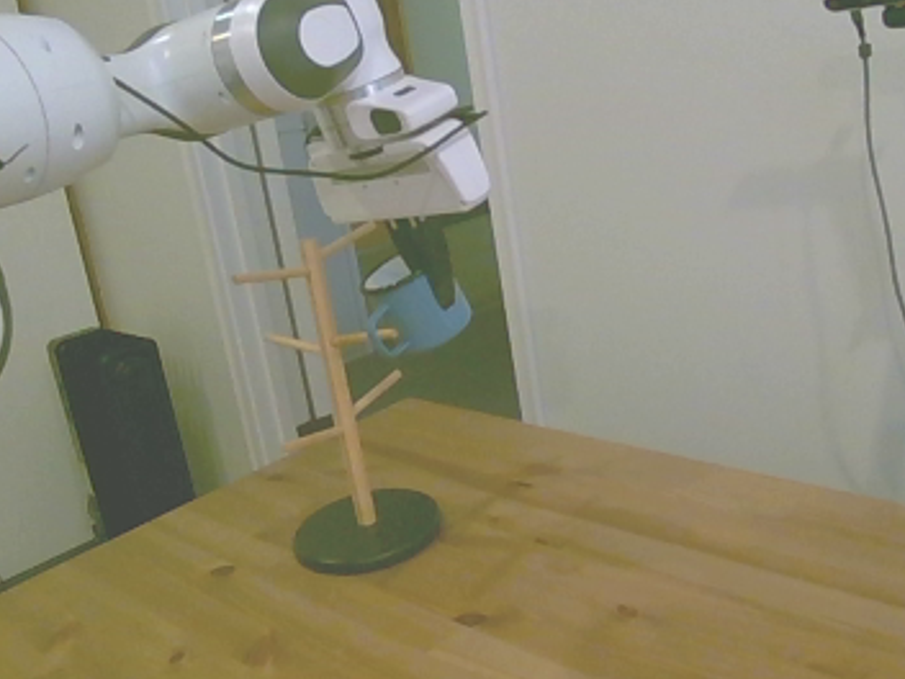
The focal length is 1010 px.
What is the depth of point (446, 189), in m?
0.865
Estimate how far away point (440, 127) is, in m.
0.852
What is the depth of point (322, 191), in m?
0.971
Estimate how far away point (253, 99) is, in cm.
78.1
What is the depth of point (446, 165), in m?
0.845
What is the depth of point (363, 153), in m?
0.892
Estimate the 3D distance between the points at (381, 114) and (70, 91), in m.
0.299
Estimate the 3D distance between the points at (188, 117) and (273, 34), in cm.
11.5
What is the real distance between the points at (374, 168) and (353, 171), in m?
0.030
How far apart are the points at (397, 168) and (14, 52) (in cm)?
37.0
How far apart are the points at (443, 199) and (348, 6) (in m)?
0.175
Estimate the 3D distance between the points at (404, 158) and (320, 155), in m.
0.112
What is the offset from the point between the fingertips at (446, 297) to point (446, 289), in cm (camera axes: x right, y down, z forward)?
0.1, -0.7, -1.3
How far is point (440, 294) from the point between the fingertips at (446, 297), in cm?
1.6
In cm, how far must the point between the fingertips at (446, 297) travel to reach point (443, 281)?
2.3
